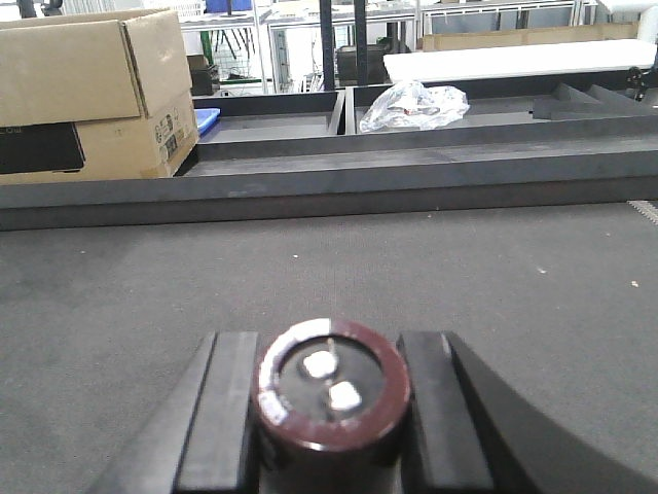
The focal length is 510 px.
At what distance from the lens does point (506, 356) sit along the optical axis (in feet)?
1.602

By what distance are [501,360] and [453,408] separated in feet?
1.414

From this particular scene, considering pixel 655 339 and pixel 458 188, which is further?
pixel 458 188

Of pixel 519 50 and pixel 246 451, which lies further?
pixel 519 50

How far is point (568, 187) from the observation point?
0.740 m

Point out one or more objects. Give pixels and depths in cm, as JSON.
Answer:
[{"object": "capacitor", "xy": [331, 395], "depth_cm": 8.7}]

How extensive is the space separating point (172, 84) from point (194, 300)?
1.414 ft

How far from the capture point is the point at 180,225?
2.585ft

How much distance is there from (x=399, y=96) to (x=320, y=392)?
4.770 ft

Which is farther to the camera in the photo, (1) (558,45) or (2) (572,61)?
(1) (558,45)

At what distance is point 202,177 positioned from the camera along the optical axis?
754 millimetres

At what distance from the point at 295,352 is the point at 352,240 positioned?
616mm

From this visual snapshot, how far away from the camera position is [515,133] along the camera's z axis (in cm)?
96.5

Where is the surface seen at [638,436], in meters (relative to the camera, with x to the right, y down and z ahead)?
(0.244, 0.161, 0.400)

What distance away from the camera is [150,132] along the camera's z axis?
0.774 meters

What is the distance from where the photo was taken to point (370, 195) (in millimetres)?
757

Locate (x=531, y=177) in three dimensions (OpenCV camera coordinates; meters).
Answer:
(0.292, -0.077, 0.731)

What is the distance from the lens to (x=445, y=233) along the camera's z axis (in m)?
0.705
